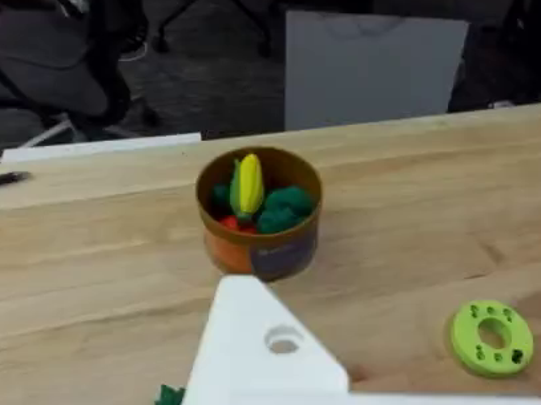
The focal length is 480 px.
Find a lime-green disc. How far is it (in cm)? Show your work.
Location: (493, 361)
Endpoints: (451, 338), (532, 338)
Size in pixels = 532 - 451 = 81 px
Actual size: about 9.0 cm
Distance = focal length * actual size / size in pixels = 480 * 9.0 / 81 = 53.3 cm
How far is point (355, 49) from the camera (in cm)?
164.5
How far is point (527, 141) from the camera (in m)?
0.794
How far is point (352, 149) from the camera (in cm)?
73.6
